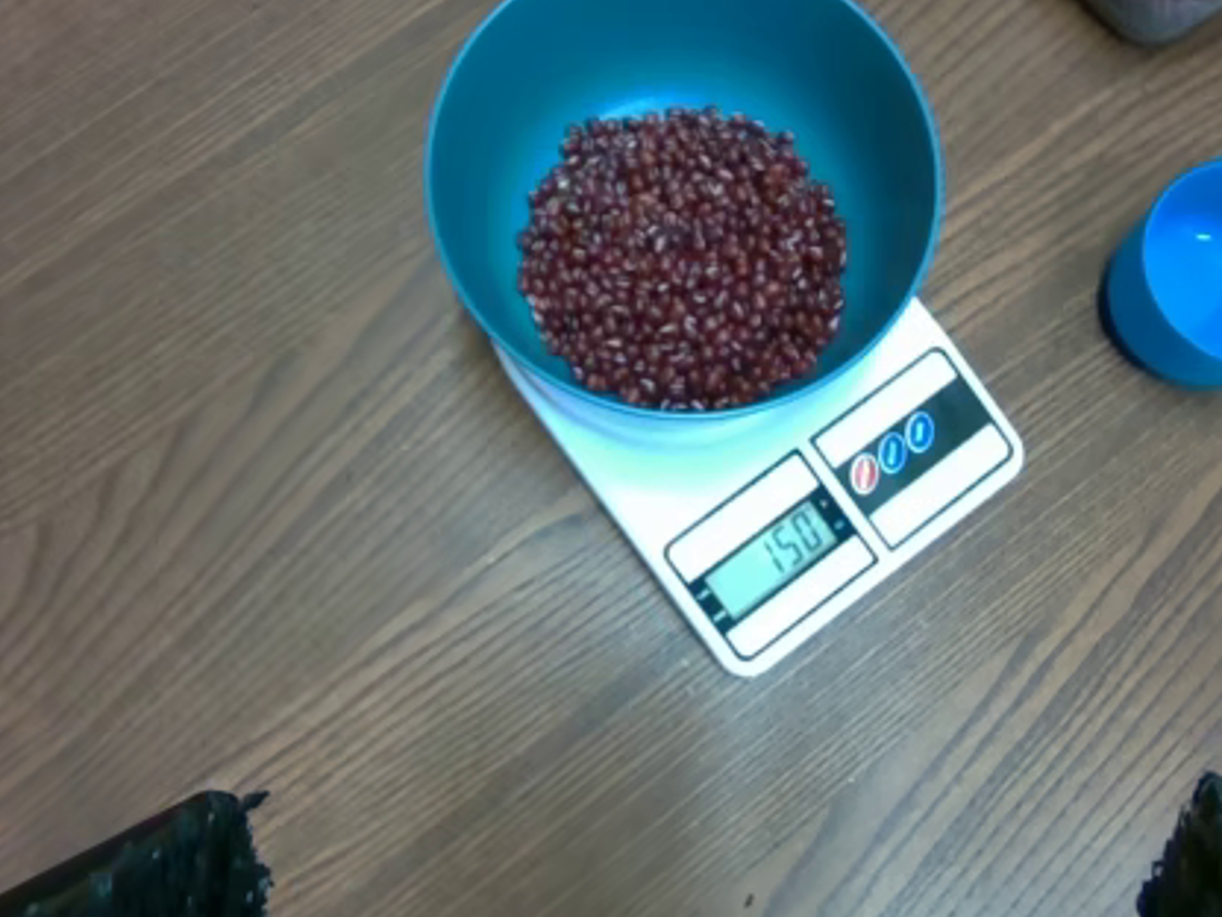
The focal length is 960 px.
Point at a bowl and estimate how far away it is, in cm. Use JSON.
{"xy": [594, 48], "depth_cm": 34.7}
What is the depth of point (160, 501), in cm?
37.9
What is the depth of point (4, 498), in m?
0.375
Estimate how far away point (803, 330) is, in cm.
35.0
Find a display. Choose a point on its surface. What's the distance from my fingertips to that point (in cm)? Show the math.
Where the fingertips would meet: at (716, 849), depth ≈ 9.5 cm
Display: at (776, 554), depth ≈ 37.4 cm
Ahead = object depth − fingertip depth = 37.4 − 9.5 = 27.9 cm
Right of the fingertips ≈ 2.1 cm
Down from the fingertips ≈ -1.7 cm
Distance = √(ahead² + right² + down²) = √(27.9² + 2.1² + (-1.7)²) = 28.0 cm
